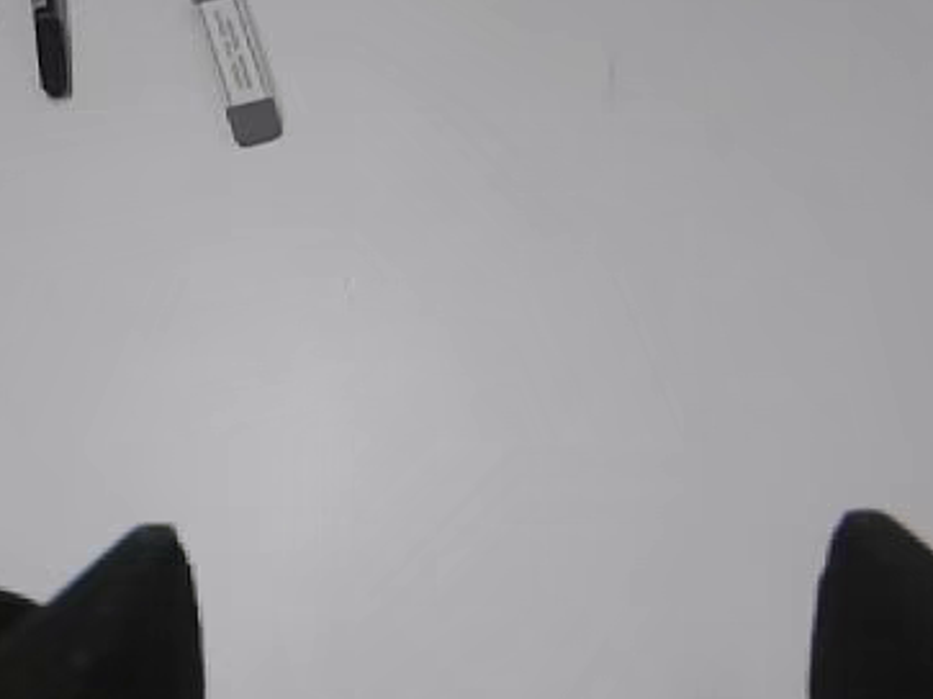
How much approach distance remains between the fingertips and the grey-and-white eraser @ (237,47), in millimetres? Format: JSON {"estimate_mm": 314}
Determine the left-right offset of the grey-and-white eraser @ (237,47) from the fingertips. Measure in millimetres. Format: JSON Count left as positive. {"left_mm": 82}
